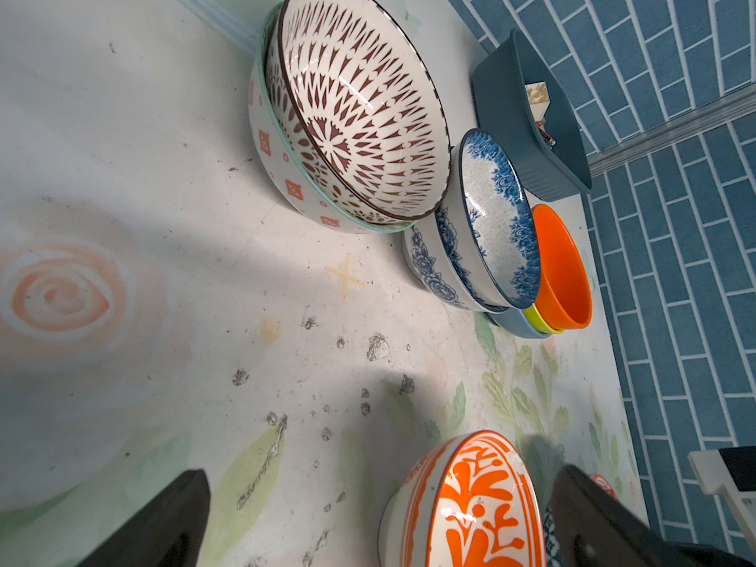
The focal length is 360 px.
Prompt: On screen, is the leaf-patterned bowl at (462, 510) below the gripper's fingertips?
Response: yes

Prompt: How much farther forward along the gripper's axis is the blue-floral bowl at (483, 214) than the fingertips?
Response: approx. 228 millimetres

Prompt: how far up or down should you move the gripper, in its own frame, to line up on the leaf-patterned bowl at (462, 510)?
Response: 146 millimetres down

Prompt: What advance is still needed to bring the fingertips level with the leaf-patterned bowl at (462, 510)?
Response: approx. 78 millimetres

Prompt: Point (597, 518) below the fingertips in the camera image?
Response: yes

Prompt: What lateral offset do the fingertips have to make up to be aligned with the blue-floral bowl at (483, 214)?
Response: 89 millimetres right

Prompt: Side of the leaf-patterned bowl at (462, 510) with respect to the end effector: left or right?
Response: right

